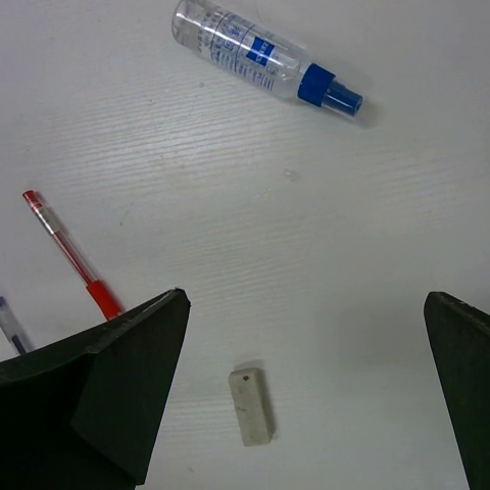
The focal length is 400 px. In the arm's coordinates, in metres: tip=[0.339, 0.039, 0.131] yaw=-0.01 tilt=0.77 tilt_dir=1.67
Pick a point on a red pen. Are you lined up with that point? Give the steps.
Red pen: at (97, 288)
Going straight down, the gripper lands at: (328, 257)
Error right in the picture: about -0.169 m
Error up in the picture: about -0.023 m
Picture right, in the arm's axes = (cos(yaw), sin(yaw)) = (cos(-0.01), sin(-0.01)) = (1.000, -0.010)
Picture up, in the arm's axes = (-sin(yaw), cos(yaw)) = (0.010, 1.000)
Move = error right * picture right + error up * picture up = -0.169 * (1.000, -0.010) + (-0.023) * (0.010, 1.000) = (-0.169, -0.021) m
Goal = tip + move = (0.339, 0.039) + (-0.169, -0.021) = (0.170, 0.018) m
Distance to move = sqrt((-0.169)^2 + (-0.021)^2) = 0.170 m
Lined up (within 0.02 m)? 0.170 >= 0.02, so no
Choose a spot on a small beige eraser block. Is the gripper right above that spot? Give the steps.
Small beige eraser block: at (247, 382)
Going straight down, the gripper lands at: (328, 257)
Error right in the picture: about -0.056 m
Error up in the picture: about -0.088 m
Picture right, in the arm's axes = (cos(yaw), sin(yaw)) = (cos(-0.01), sin(-0.01)) = (1.000, -0.010)
Picture up, in the arm's axes = (-sin(yaw), cos(yaw)) = (0.010, 1.000)
Move = error right * picture right + error up * picture up = -0.056 * (1.000, -0.010) + (-0.088) * (0.010, 1.000) = (-0.057, -0.087) m
Goal = tip + move = (0.339, 0.039) + (-0.057, -0.087) = (0.282, -0.048) m
Distance to move = sqrt((-0.057)^2 + (-0.087)^2) = 0.104 m
Lined up (within 0.02 m)? 0.104 >= 0.02, so no
